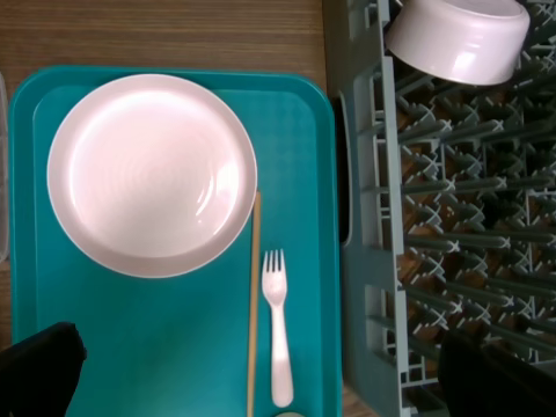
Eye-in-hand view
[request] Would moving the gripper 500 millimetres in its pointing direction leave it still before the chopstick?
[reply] no
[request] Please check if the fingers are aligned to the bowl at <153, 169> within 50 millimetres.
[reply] no
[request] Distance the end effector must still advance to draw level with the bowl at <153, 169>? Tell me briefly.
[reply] Close to 269 millimetres.
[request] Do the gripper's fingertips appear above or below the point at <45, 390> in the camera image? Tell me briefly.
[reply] In the camera image, the gripper's fingertips are above the point at <45, 390>.
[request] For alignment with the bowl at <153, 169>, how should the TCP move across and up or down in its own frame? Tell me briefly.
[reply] Go 103 millimetres left and 52 millimetres down.
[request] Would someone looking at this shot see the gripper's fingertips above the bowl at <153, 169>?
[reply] No.
